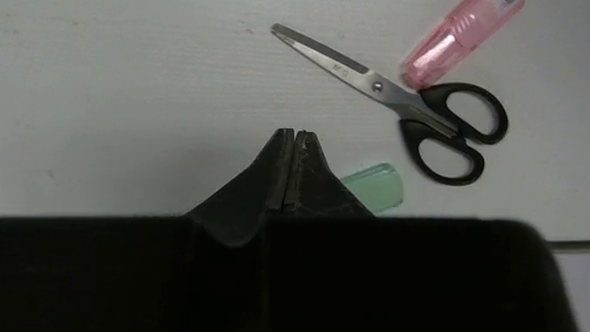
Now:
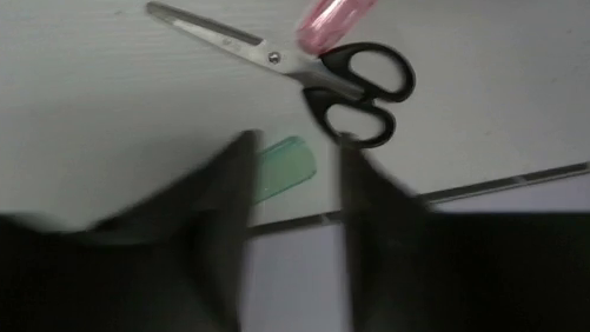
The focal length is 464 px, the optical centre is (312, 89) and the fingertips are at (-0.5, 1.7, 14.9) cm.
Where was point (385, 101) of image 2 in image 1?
[477, 142]
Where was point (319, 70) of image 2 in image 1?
[417, 104]
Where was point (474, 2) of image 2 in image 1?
[574, 57]
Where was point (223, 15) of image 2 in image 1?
[336, 43]
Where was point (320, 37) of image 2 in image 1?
[423, 73]
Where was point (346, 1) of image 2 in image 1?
[451, 43]
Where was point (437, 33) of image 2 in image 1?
[535, 83]
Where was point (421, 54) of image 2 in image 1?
[518, 101]
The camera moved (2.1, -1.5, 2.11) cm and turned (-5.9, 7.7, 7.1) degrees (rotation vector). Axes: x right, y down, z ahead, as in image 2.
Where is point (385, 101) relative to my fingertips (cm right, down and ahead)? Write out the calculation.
In image 1: (477, 142)
Lens distortion: small
Corrected for the turn = (477, 142) rotated by (5.9, -7.7, -7.1) degrees = (411, 77)
Disparity in x = 411 - 385 = 26 px
Pixels from centre = 411 - 312 = 99 px
Depth = (focal length × move right - pixels from centre × move ahead) / disparity = (464 × 2.1 - 99 × 2.11) / 26 = (974.4 - 208.89) / 26 = 765.51 / 26 = 29.4 cm
Right of the camera = (x - centre x) × depth / focal length = (385 - 312) × 29.4 / 464 = 4.6 cm
Down from the camera = (y - centre y) × depth / focal length = (101 - 89) × 29.4 / 464 = 0.8 cm
Offset = (right, down, depth) - fingertips = (4.6, 0.8, 29.4) - (-0.5, 1.7, 14.9) = (5.1, -0.9, 14.5) cm
Would closing now pinch that exact spot? no
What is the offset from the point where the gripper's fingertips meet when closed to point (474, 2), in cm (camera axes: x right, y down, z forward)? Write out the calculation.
In image 1: (574, 57)
Lens distortion: small, but the point shifts too little to triangulate reliably
Depth ≈ 28.9 cm
Right of the camera = (x - centre x) × depth / focal length = (474 - 312) × 28.9 / 464 = 10.1 cm
Down from the camera = (y - centre y) × depth / focal length = (2 - 89) × 28.9 / 464 = -5.4 cm
Offset = (right, down, depth) - fingertips = (10.1, -5.4, 28.9) - (-0.5, 1.7, 14.9) = (10.6, -7.1, 14.0) cm
Would closing now pinch that exact spot? no
